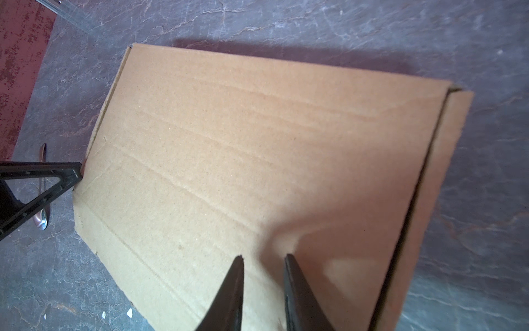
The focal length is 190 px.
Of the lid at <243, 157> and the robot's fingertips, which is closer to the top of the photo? The lid at <243, 157>
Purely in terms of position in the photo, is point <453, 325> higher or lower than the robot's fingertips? Lower
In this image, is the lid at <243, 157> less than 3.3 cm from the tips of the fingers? No
